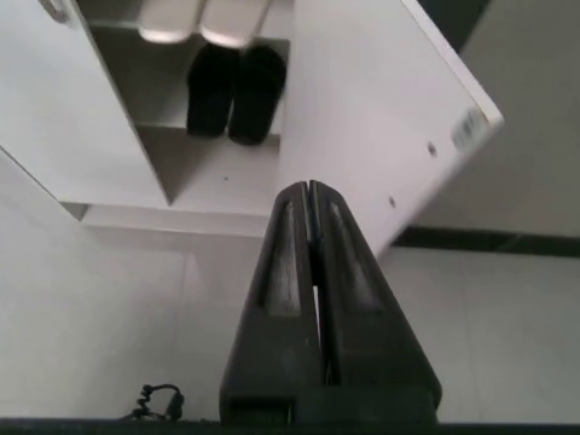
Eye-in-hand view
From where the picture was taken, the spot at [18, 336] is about 92.9 cm away.
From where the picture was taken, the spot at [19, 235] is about 101.7 cm away.
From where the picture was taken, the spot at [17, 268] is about 98.1 cm away.
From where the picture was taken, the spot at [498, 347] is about 101.8 cm away.
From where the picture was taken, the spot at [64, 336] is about 93.4 cm away.
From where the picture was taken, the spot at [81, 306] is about 95.6 cm away.
